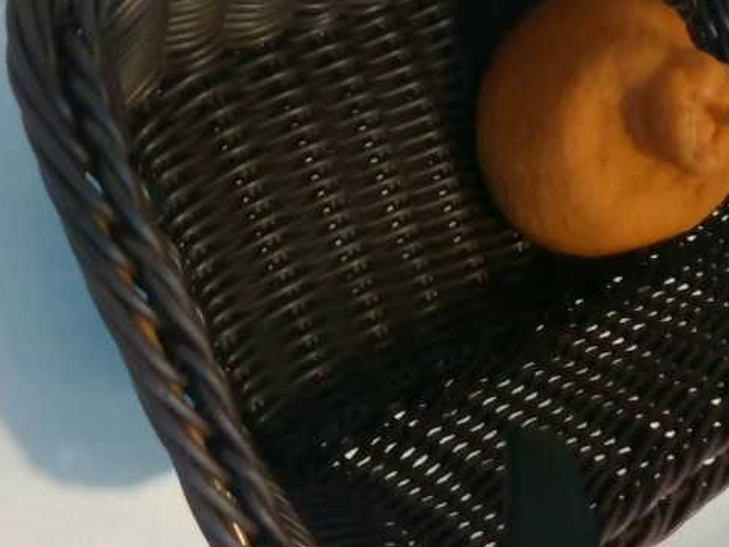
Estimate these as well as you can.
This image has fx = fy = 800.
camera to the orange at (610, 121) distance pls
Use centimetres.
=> 17.2 centimeters
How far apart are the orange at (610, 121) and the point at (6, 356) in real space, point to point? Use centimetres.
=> 13.8 centimeters
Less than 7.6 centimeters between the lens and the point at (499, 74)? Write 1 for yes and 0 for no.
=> 0
